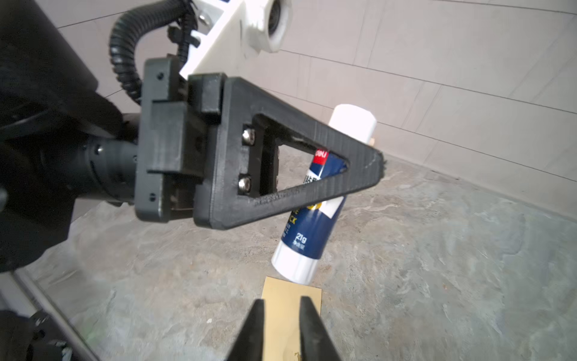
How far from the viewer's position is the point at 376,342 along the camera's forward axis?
1.111 ft

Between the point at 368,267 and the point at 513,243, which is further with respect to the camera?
the point at 513,243

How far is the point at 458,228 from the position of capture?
0.469 metres

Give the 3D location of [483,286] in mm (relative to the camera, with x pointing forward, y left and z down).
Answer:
(394, -403, 167)

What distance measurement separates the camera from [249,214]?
91mm

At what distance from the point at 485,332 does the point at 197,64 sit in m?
0.551

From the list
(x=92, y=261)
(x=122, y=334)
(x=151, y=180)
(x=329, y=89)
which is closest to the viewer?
(x=151, y=180)

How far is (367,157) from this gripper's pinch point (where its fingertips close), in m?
0.080

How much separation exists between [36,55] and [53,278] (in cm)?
50.8

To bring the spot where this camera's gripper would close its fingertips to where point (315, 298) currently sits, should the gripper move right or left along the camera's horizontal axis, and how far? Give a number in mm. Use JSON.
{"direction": "right", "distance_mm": 71}

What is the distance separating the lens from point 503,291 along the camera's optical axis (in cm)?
39.0

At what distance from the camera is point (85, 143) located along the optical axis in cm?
11.2

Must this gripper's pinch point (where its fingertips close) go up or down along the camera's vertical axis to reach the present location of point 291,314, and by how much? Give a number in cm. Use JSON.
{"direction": "down", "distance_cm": 14.9}

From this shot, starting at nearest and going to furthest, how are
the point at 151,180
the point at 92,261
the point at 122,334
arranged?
the point at 151,180
the point at 122,334
the point at 92,261

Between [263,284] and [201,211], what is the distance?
339 mm

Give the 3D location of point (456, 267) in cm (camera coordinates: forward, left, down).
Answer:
(41.5, -36.8, 14.0)

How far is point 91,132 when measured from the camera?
10.8 centimetres

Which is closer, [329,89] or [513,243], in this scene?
[513,243]

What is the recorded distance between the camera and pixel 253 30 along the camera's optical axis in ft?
0.391

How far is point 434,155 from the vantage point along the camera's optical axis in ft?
1.892

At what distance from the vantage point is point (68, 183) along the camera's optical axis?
117 mm

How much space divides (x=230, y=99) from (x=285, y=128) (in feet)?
0.093

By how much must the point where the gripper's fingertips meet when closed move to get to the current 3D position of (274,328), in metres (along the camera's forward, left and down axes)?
(0.253, 0.004, 0.163)

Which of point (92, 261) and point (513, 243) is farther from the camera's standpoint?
point (513, 243)

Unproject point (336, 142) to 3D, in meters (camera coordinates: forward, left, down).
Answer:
(0.096, -0.028, -0.023)

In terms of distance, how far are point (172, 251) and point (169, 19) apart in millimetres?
414

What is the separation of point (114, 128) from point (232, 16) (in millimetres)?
85
